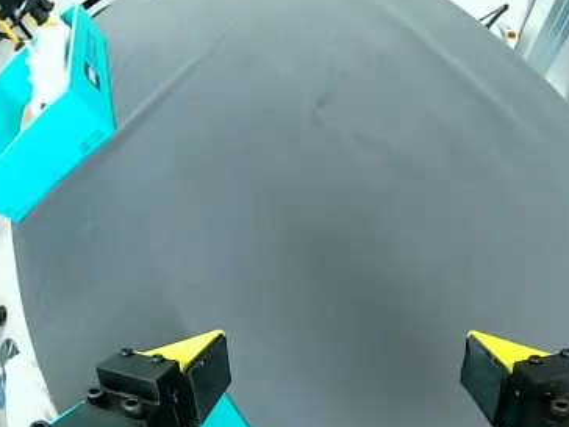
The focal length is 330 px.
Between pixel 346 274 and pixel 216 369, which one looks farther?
pixel 346 274

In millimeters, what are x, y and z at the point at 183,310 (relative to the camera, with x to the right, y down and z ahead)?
(-128, 118, 385)

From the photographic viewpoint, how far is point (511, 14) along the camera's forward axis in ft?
2.634

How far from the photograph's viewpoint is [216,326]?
37.1 cm

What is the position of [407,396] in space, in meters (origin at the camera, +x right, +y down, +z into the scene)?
(0.124, 0.200, 0.300)

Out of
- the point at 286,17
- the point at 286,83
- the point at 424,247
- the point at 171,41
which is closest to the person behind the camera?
the point at 424,247

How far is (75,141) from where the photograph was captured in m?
0.470

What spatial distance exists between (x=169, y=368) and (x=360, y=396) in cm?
30.4

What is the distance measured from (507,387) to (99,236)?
517 mm

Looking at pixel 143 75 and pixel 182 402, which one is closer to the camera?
pixel 182 402

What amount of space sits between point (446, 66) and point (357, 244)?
1.036 ft

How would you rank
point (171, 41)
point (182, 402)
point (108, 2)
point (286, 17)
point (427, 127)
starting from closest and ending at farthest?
point (182, 402), point (427, 127), point (286, 17), point (171, 41), point (108, 2)

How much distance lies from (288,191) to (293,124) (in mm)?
100

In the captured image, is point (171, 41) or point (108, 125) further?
point (171, 41)

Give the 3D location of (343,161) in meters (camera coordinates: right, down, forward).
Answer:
(0.073, -0.065, 0.407)

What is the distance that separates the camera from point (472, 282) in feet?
1.065

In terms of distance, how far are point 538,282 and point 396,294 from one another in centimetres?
18.2

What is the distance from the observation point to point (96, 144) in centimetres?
50.3

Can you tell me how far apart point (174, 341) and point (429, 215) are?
0.345 m

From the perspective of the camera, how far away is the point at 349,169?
402 millimetres

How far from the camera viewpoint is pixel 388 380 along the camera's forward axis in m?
0.311

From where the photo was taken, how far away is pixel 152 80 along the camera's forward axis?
1.774 feet

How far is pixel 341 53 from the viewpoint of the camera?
47.2 centimetres
